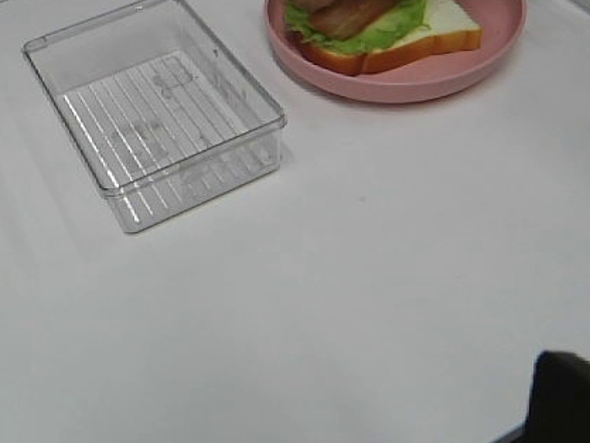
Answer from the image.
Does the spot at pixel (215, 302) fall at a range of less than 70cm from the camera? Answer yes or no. yes
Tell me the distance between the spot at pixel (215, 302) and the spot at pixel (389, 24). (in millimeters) ~273mm
